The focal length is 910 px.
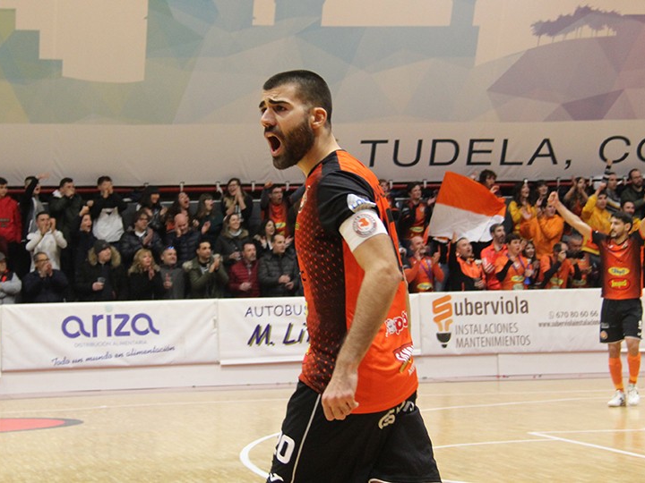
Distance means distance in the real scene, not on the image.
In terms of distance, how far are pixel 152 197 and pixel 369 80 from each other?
5.21m

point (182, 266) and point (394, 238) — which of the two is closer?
point (394, 238)

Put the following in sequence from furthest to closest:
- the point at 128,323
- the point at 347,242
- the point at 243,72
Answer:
the point at 243,72 → the point at 128,323 → the point at 347,242

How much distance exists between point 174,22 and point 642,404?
1107 cm

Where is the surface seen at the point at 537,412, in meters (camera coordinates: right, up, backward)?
(2.64, -2.11, -11.26)

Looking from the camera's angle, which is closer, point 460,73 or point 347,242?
point 347,242

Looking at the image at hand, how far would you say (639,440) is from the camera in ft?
29.1

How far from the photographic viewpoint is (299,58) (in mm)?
18495

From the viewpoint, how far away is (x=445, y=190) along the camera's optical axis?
61.0 ft

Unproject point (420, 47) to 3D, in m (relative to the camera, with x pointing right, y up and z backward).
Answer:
(2.04, 4.04, -19.03)

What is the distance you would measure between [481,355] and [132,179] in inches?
329

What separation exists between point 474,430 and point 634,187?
11506 mm

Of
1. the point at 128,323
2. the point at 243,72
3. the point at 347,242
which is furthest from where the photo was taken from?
the point at 243,72

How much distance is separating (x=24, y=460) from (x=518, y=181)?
51.1 ft

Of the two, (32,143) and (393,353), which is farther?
(32,143)

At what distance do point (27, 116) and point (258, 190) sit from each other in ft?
17.0

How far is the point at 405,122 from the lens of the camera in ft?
66.3

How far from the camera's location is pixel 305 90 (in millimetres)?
3597

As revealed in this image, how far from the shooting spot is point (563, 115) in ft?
68.2

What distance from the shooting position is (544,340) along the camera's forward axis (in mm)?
16498

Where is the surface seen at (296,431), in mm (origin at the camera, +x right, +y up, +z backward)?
(-102, -735, -3510)

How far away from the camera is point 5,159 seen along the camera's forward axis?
1861cm

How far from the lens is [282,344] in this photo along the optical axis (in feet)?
51.0
